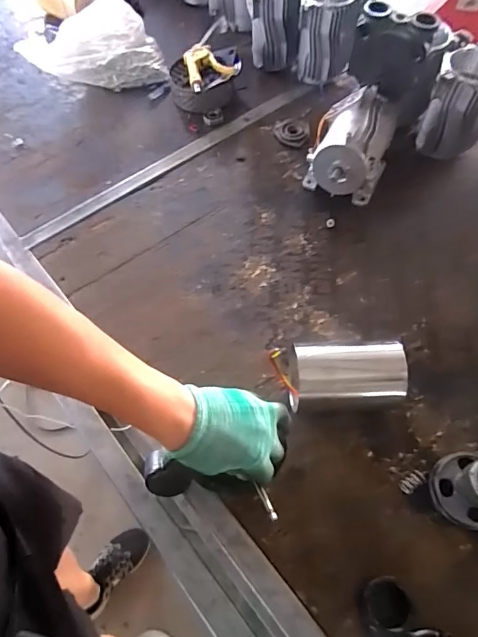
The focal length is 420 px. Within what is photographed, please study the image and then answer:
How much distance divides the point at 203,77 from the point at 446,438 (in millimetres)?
814

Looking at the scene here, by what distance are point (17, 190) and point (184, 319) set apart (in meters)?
0.42

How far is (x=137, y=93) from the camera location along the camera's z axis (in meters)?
0.96

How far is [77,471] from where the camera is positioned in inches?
46.79

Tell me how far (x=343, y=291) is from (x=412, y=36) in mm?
379

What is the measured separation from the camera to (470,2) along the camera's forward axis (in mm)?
1867

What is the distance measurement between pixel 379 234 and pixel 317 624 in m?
0.58

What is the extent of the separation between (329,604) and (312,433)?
205 millimetres

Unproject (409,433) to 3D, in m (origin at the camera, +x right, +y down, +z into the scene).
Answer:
(0.227, 0.158, 0.550)

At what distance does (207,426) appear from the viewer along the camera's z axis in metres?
0.38

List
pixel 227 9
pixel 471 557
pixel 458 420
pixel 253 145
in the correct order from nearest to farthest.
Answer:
pixel 471 557 → pixel 458 420 → pixel 253 145 → pixel 227 9

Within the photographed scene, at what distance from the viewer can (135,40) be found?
3.210 feet

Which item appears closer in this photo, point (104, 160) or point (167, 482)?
point (167, 482)

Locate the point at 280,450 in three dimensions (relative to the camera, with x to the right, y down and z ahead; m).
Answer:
(0.044, 0.146, 0.436)

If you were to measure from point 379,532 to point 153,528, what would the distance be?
27.7cm

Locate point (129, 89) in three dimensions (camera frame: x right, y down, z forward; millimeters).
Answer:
(-236, -471, 959)

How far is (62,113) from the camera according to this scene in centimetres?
91.4

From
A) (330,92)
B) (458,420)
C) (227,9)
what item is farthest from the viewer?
(227,9)

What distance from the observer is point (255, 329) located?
0.64 meters

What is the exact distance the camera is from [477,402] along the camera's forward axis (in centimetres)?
57.2

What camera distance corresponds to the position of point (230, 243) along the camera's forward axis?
0.73 meters

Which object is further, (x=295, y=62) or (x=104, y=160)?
(x=295, y=62)

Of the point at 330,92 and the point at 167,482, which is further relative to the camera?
the point at 330,92
